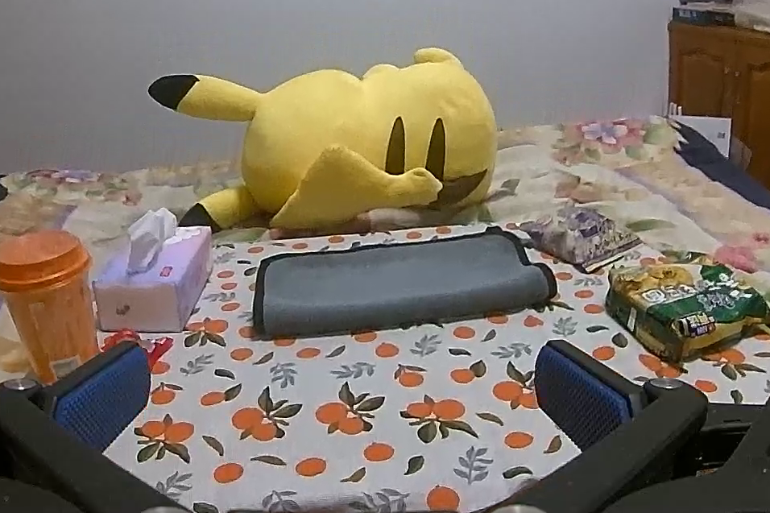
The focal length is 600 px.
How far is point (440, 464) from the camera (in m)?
0.378
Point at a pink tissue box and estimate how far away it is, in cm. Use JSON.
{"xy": [159, 298], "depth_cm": 56.2}
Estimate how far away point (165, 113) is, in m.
1.914
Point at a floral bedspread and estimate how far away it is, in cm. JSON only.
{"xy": [643, 182], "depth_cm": 98.1}
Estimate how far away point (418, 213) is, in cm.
90.8
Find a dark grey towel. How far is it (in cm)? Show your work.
Position in the image: (441, 280)
Edge pixels: (254, 301), (543, 265)
Apparent span = √((543 − 254)² + (301 − 265)²) = 291 px
Physical span ≈ 30.0 cm
Depth = focal length × physical span ÷ apparent span = 600 × 30.0 ÷ 291 = 61.9 cm
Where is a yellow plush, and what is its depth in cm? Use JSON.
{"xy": [333, 146], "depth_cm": 77.5}
